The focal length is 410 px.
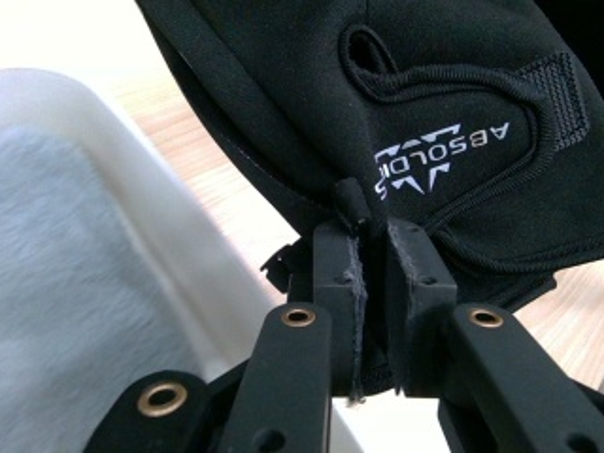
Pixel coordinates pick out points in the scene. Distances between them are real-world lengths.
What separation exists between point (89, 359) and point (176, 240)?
0.066 meters

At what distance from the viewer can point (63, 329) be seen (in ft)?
0.594

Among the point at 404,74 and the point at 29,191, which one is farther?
the point at 29,191

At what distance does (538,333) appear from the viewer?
1.001 feet

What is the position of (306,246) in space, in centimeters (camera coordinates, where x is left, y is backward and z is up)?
(-0.1, -9.9, -0.5)

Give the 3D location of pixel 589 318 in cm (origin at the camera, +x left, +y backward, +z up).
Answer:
(-23.9, -32.2, -7.6)

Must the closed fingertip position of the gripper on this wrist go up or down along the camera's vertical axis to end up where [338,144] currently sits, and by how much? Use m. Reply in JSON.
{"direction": "up", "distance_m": 0.027}

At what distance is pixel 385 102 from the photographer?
0.109 m

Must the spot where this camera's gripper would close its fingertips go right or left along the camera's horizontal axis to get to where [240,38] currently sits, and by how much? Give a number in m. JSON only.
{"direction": "left", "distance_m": 0.032}

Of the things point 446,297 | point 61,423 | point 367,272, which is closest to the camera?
point 446,297

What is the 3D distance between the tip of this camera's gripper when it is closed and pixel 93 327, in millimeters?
135

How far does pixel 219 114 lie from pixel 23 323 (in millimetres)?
140

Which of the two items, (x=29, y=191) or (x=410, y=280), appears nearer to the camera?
(x=410, y=280)

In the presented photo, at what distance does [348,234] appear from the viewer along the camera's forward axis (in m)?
0.097

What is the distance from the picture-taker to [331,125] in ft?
0.324

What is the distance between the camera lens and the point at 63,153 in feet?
0.733

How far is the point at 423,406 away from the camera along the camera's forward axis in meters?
0.260

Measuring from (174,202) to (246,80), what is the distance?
11.5cm

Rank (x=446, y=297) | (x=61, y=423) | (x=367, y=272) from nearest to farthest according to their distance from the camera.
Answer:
(x=446, y=297) < (x=367, y=272) < (x=61, y=423)

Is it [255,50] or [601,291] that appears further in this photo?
[601,291]

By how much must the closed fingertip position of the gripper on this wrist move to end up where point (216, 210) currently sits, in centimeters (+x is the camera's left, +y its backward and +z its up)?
(8.0, -19.2, 1.9)

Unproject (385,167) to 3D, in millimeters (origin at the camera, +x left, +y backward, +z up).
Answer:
(-23, -108, 16)

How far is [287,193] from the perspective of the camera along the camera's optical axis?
10.7 cm

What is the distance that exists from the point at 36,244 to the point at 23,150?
55mm

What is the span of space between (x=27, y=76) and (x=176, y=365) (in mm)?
164

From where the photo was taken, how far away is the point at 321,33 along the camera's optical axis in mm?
101

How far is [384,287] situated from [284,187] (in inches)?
1.41
